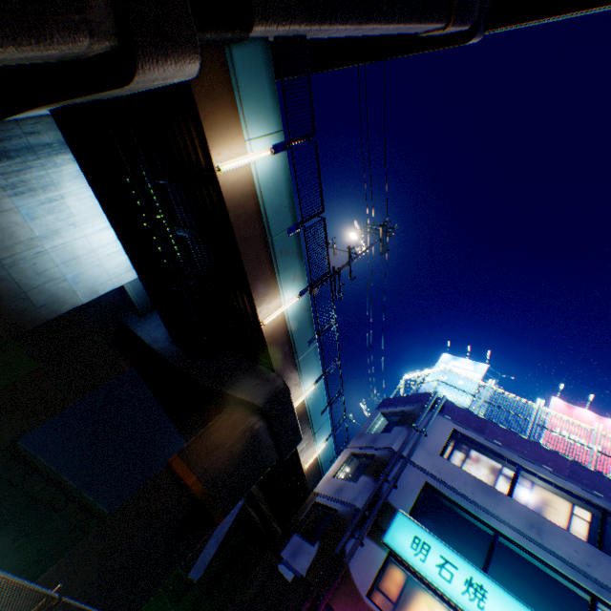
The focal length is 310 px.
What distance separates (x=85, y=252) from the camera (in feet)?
44.7

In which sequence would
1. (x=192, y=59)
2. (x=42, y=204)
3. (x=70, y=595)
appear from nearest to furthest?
(x=192, y=59), (x=70, y=595), (x=42, y=204)

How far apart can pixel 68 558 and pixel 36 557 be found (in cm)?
1587

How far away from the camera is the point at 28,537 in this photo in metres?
17.6

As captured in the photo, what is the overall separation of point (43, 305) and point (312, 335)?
11.6 meters

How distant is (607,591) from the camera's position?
9562 millimetres

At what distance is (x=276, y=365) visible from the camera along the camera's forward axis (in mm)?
12023

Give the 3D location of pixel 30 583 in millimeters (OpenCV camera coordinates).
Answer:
(-4459, 4505, 4945)

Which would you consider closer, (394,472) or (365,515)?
(365,515)

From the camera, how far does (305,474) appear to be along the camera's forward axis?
56.1 ft

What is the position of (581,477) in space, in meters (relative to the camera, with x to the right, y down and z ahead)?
(10.98, 6.85, 12.14)

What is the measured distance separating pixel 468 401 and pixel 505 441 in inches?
95.2

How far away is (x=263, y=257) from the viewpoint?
980 centimetres

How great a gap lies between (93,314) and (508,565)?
21481mm

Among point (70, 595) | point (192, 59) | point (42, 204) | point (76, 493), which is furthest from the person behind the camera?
point (76, 493)

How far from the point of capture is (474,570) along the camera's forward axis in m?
10.3

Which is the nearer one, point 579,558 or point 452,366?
point 579,558

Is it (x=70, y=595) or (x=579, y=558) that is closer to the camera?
(x=70, y=595)

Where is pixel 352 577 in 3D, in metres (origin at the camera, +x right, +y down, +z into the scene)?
(1.65, 9.50, 10.69)

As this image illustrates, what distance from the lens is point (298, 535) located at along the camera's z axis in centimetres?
1351

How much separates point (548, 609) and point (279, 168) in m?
16.4

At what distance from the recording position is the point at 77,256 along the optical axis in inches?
530

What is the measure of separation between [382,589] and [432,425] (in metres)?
6.73
